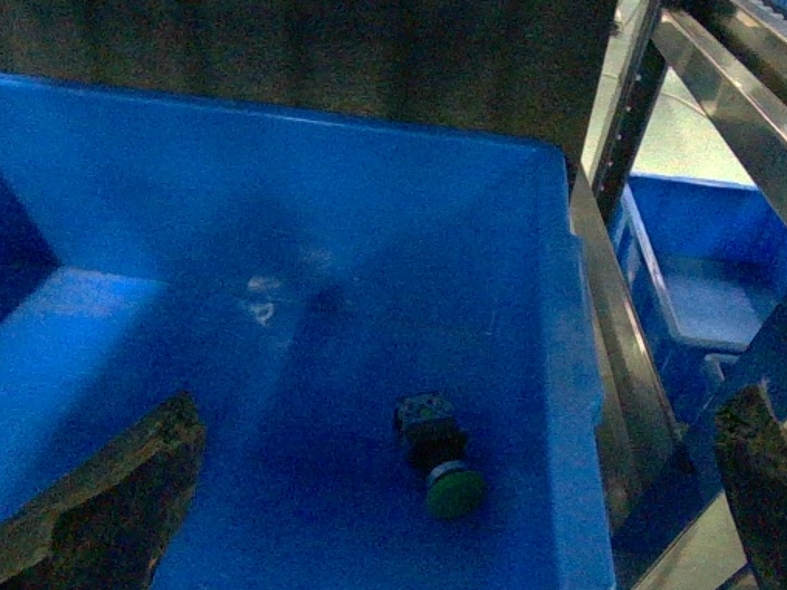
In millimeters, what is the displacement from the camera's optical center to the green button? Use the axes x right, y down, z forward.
[33, 127, 358]
